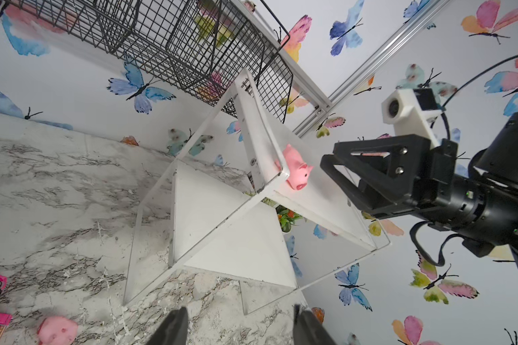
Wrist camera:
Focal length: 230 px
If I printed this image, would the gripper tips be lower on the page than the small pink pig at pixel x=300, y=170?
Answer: yes
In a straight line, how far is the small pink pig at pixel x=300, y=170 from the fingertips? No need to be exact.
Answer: approximately 16 cm
